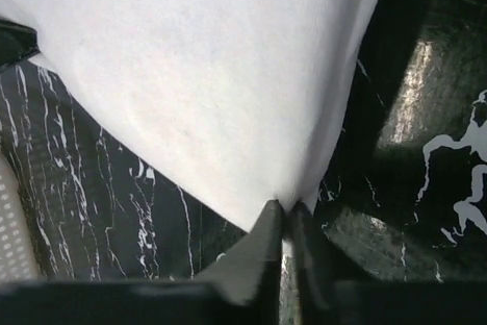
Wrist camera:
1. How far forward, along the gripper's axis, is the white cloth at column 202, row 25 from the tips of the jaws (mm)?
56
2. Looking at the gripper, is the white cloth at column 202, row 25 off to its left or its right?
left
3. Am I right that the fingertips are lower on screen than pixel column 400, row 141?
yes
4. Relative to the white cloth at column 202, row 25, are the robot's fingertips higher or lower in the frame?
lower
